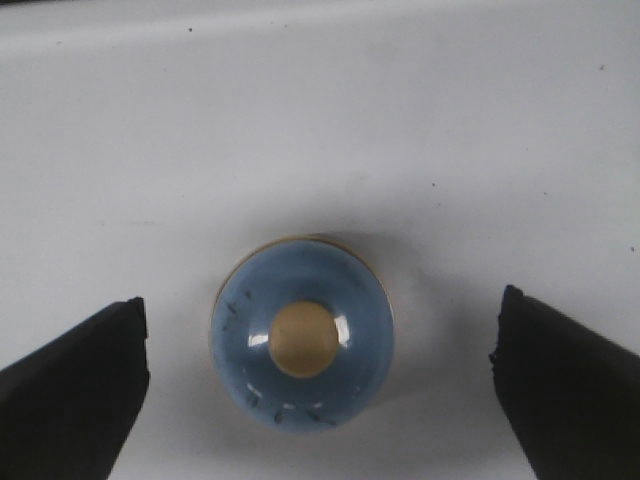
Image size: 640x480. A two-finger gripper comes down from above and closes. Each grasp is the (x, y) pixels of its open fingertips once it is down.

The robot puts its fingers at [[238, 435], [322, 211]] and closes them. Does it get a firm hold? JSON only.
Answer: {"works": true}

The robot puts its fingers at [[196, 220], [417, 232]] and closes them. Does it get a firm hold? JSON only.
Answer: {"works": false, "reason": "slips"}

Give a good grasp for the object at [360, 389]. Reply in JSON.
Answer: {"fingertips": [[188, 325], [419, 329]]}

